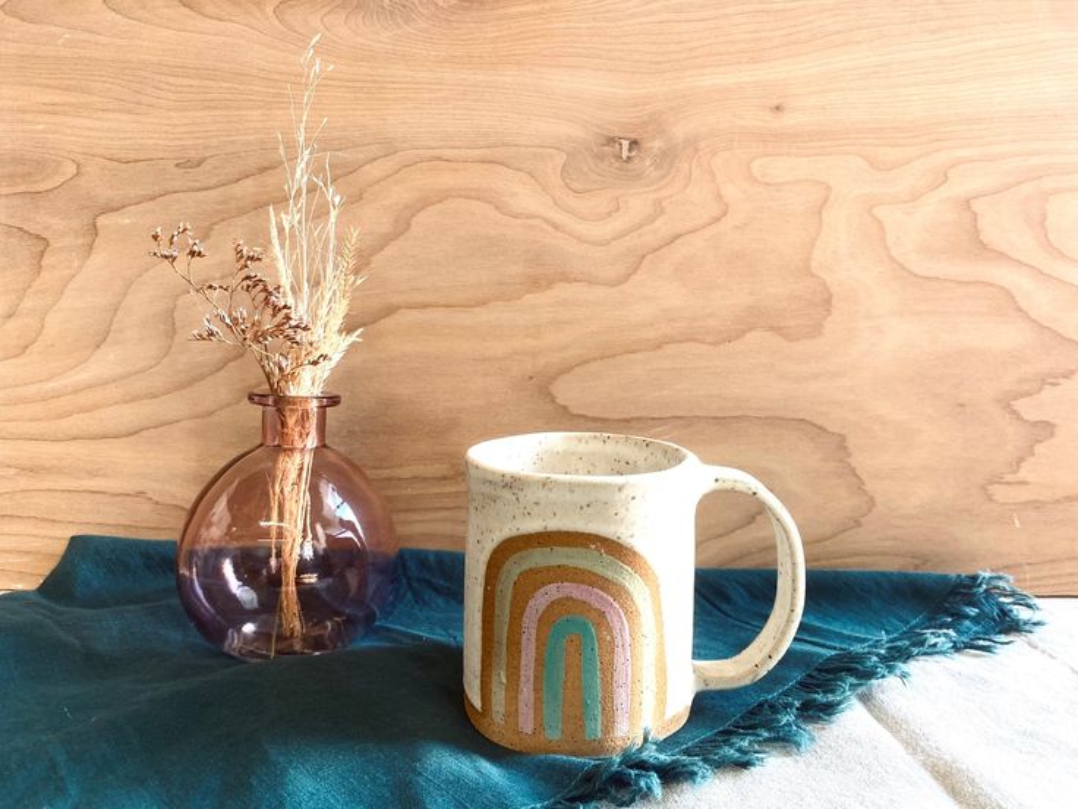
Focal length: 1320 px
please estimate depth for the speckled ceramic mug at (596, 591)
[a] 51 inches
[b] 18 inches
[c] 30 inches
[d] 10 inches
Answer:
b
What's the actual width across the purple glass vase at (287, 542)? Roughly is fine.
Answer:
3 inches
The mug rim at (573, 477): how long?
[a] 16 inches
[b] 3 inches
[c] 6 inches
[d] 10 inches
Answer:
b
How far away does the purple glass vase at (287, 542) sit from the point where this was shot?
[a] 21 inches
[b] 8 inches
[c] 33 inches
[d] 13 inches
Answer:
a
In three-dimensional space, how far apart are the mug handle at (784, 591) and the purple glass vase at (287, 542)?
[a] 4 inches
[b] 2 inches
[c] 8 inches
[d] 1 inch
Answer:
c
